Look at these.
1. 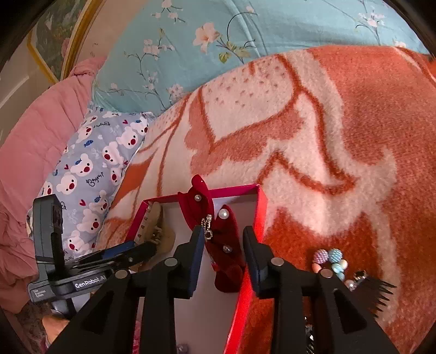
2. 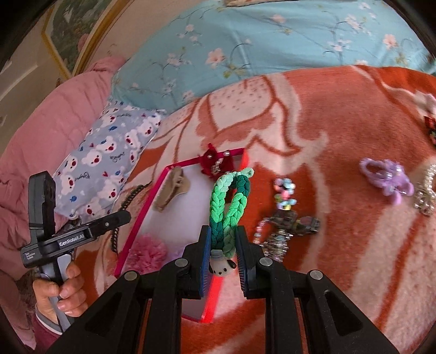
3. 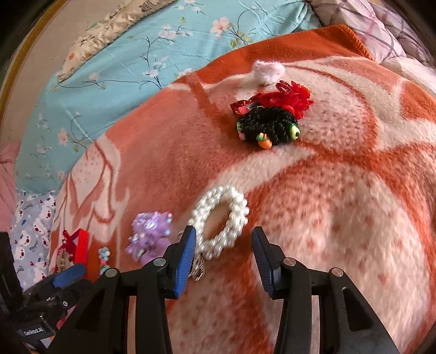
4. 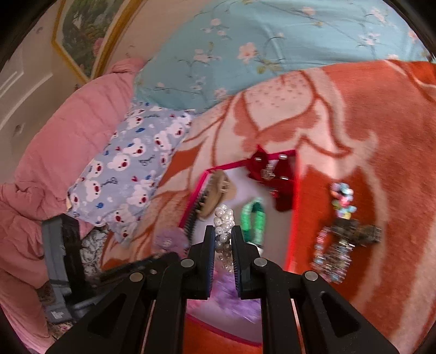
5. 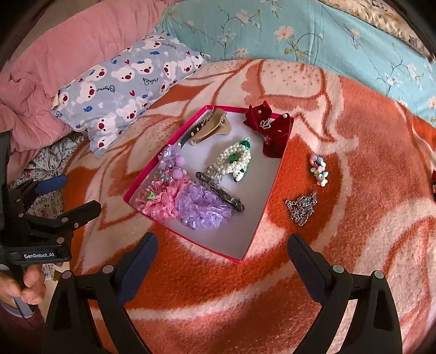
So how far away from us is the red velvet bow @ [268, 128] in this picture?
The camera's distance to the red velvet bow @ [268, 128] comes out to 279 mm.
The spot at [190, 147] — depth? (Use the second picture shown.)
The depth at the spot at [190, 147] is 443 mm.
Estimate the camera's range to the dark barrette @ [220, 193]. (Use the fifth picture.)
The dark barrette @ [220, 193] sits 224 mm from the camera.
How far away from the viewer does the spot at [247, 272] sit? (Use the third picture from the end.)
The range from the camera to the spot at [247, 272] is 113 mm.
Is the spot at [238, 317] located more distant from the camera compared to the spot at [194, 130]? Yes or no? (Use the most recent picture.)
No
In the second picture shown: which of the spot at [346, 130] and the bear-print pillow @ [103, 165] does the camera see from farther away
Of the two, the spot at [346, 130] and the bear-print pillow @ [103, 165], the farther is the bear-print pillow @ [103, 165].
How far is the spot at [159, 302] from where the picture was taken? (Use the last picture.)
The distance from the camera to the spot at [159, 302] is 169 mm.
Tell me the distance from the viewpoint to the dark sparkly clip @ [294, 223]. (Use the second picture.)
The dark sparkly clip @ [294, 223] appears at a camera distance of 201 mm.
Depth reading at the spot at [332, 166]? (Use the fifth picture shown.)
The z-distance from the camera to the spot at [332, 166] is 257 mm.
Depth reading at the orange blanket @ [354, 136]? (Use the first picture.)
Measured from the camera, the orange blanket @ [354, 136] is 148 mm away.
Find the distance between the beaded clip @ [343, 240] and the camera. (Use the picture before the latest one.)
The beaded clip @ [343, 240] is at a depth of 162 mm.
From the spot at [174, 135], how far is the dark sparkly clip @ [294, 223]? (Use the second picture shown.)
In the real scene, the spot at [174, 135] and the dark sparkly clip @ [294, 223] are separated by 459 mm, point to point.
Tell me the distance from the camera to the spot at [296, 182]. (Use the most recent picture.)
Relative to the camera, the spot at [296, 182] sits at a depth of 254 mm.
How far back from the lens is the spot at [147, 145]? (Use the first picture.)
Looking through the camera, the spot at [147, 145] is about 448 mm away.
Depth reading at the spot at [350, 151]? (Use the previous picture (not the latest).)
From the look of it, the spot at [350, 151] is 220 mm from the camera.
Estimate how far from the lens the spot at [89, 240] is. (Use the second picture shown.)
The spot at [89, 240] sits 138 mm from the camera.
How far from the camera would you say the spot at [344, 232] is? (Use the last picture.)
In camera coordinates, the spot at [344, 232] has a depth of 174 mm.
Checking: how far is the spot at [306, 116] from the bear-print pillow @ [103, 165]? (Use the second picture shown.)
The bear-print pillow @ [103, 165] lies at a distance from the spot at [306, 116] of about 589 mm.
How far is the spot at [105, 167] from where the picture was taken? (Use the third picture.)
Measured from the camera, the spot at [105, 167] is 370 mm away.
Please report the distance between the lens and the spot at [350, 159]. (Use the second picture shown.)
Relative to the camera, the spot at [350, 159] sits at a depth of 201 mm.
